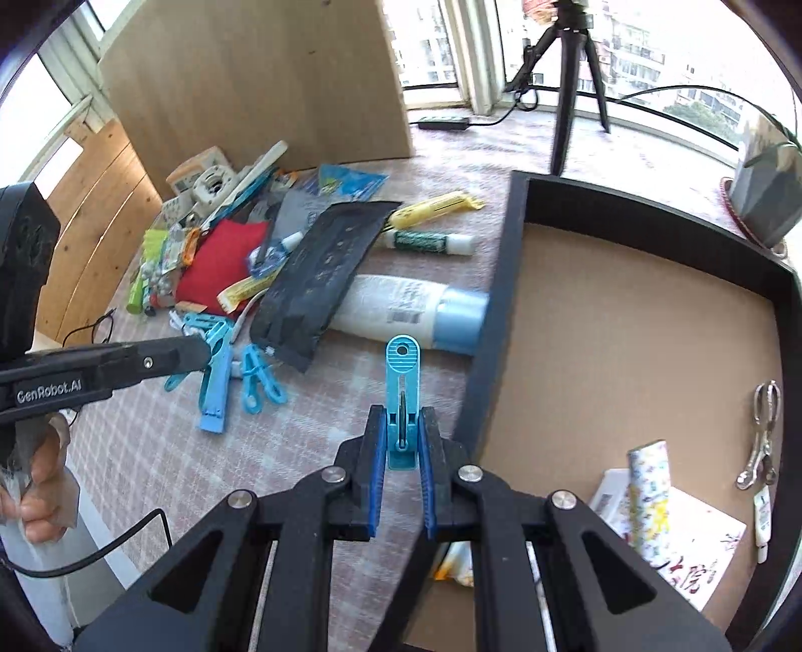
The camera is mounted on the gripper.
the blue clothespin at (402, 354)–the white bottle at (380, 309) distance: 80 millimetres
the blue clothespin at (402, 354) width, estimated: 13 millimetres
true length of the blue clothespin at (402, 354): 53 millimetres
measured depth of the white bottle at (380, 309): 197 millimetres
